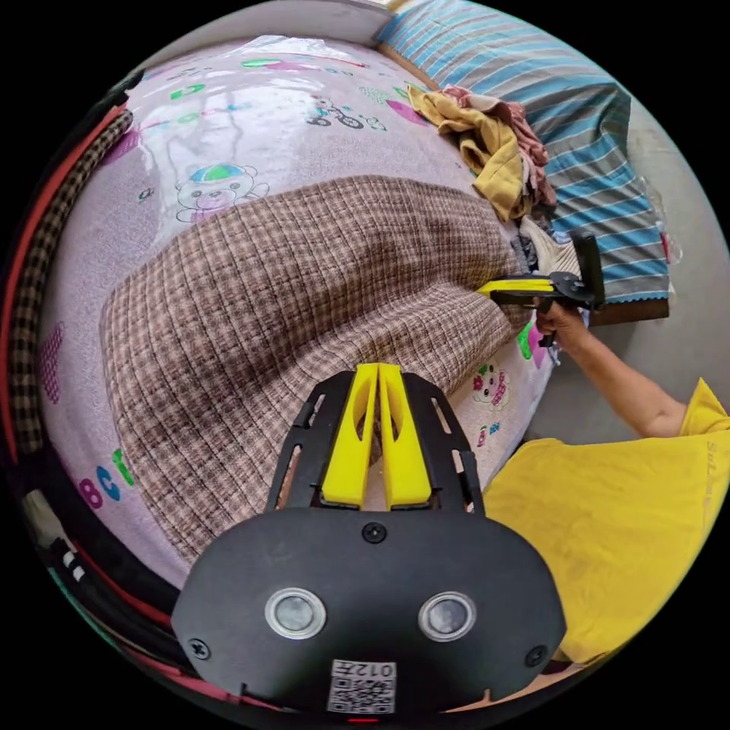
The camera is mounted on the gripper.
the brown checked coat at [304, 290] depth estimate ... 15 cm
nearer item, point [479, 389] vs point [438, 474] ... point [438, 474]
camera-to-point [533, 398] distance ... 45 cm
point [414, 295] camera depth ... 22 cm
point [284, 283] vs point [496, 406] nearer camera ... point [284, 283]
